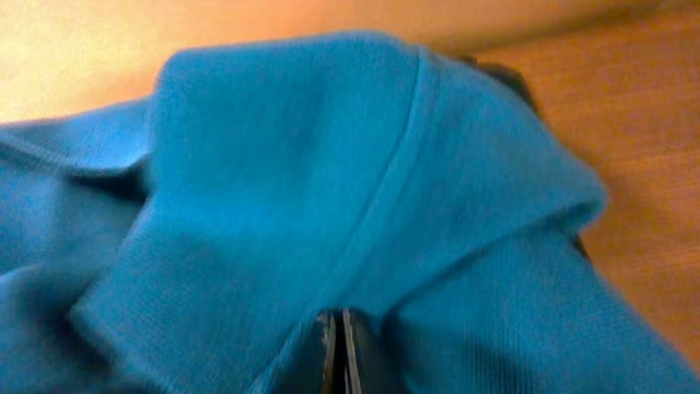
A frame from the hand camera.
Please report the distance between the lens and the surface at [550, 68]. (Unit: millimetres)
279
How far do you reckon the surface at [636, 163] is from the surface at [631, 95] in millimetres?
59
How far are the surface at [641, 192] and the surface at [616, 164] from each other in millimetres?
23
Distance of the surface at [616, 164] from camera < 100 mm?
no
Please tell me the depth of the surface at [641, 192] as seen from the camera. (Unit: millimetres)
235
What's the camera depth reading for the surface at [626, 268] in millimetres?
216
